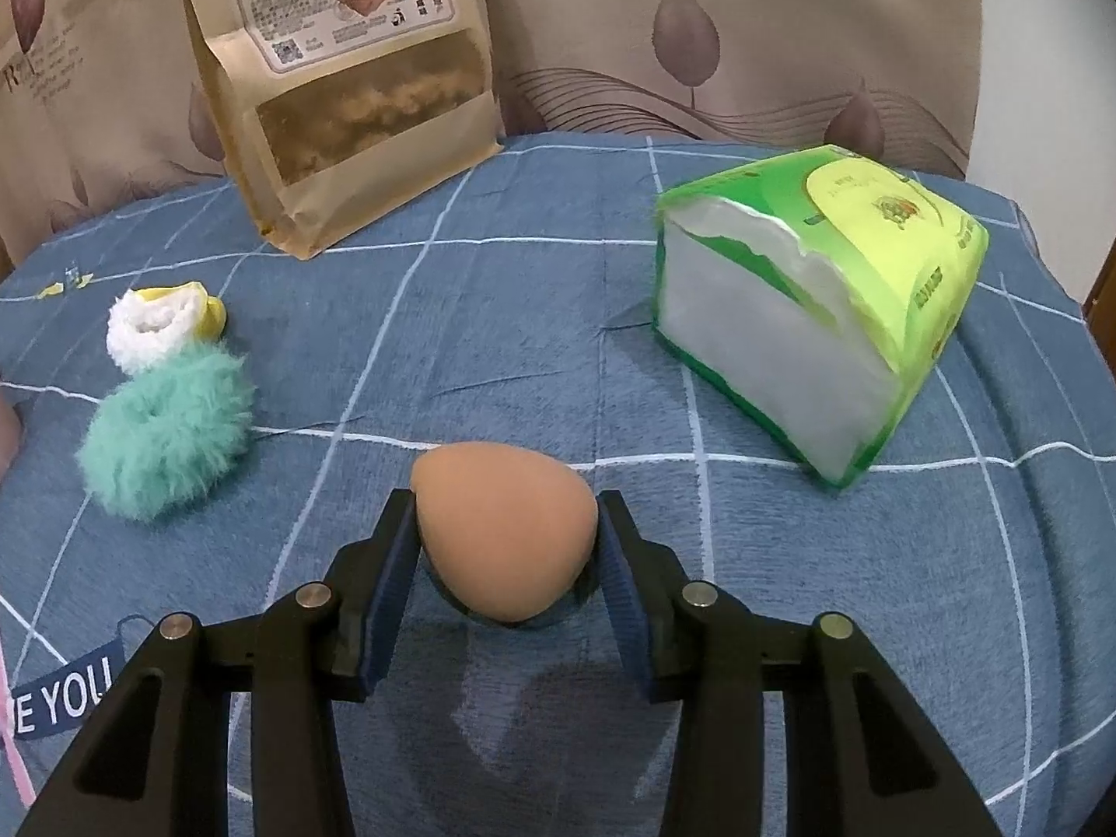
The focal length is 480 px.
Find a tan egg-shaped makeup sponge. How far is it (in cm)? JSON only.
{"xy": [505, 542], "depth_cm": 10.0}
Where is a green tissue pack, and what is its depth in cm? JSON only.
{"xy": [813, 313], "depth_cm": 10.1}
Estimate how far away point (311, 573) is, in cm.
12.6
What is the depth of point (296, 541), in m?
0.134
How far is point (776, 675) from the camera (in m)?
0.060
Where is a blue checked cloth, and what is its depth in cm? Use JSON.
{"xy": [509, 321], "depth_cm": 19.0}
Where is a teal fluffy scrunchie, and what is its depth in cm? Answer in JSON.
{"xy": [169, 424], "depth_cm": 14.1}
